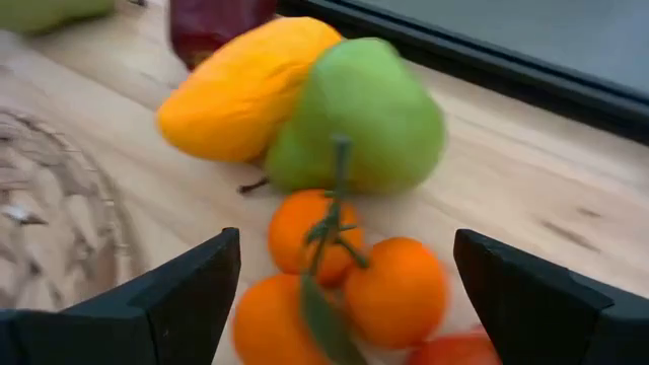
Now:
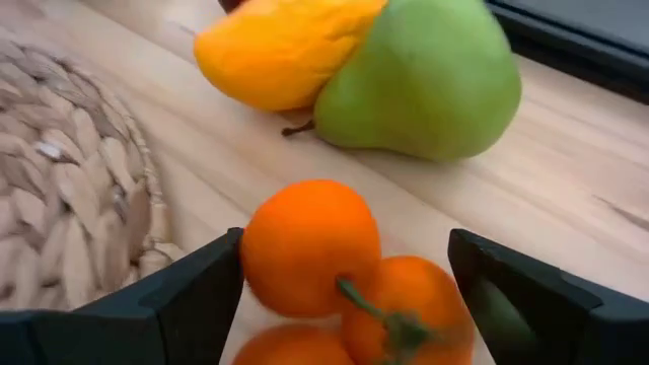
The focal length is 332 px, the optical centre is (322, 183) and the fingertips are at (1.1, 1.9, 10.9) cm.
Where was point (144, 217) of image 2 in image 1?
[110, 270]
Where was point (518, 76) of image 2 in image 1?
[440, 116]
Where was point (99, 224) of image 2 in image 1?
[67, 282]
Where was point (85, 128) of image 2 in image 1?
[51, 187]
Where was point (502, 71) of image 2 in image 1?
[423, 116]
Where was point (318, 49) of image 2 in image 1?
[272, 103]
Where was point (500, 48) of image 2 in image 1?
[419, 96]
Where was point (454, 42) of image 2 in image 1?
[377, 97]
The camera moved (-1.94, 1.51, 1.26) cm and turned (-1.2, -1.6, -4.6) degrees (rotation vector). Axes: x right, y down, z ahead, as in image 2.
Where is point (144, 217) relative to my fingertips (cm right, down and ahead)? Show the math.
Same point in image 1: (110, 270)
Lens distortion: small
With the camera's turn undone = (110, 270) rotated by (1.2, 1.6, 4.6) degrees = (118, 245)
Disparity in y = 245 - 217 = 28 px
Pixels from centre = 245 - 183 = 62 px
Depth = (focal length * move down - pixels from centre * move ahead) / disparity = (332 * 1.51 - 62 * 1.26) / 28 = (501.32 - 78.12) / 28 = 423.2 / 28 = 15.1 cm
Right of the camera = (x - centre x) * depth / focal length = (144 - 322) * 15.1 / 332 = -8.1 cm
Down from the camera = (y - centre y) * depth / focal length = (217 - 183) * 15.1 / 332 = 1.5 cm
From the fingertips = (right, down, depth) - fingertips = (-8.1, 1.5, 15.1) - (1.1, 1.9, 10.9) = (-9.2, -0.4, 4.2) cm
Between the fingers? no
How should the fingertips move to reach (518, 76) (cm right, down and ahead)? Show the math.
Same point in image 1: (440, 116)
Lens distortion: small
With the camera's turn undone = (440, 116) rotated by (1.2, 1.6, 4.6) degrees = (456, 118)
Disparity in x = 456 - 518 = -62 px
Pixels from centre = 456 - 322 = 134 px
Depth = (focal length * move right - pixels from centre * move ahead) / disparity = (332 * (-1.94) - 134 * 1.26) / (-62) = (-644.08 - 168.84) / (-62) = -812.92 / (-62) = 13.1 cm
Right of the camera = (x - centre x) * depth / focal length = (518 - 322) * 13.1 / 332 = 7.7 cm
Down from the camera = (y - centre y) * depth / focal length = (76 - 183) * 13.1 / 332 = -4.2 cm
From the fingertips = (right, down, depth) - fingertips = (7.7, -4.2, 13.1) - (1.1, 1.9, 10.9) = (6.6, -6.1, 2.2) cm
Between the fingers? no
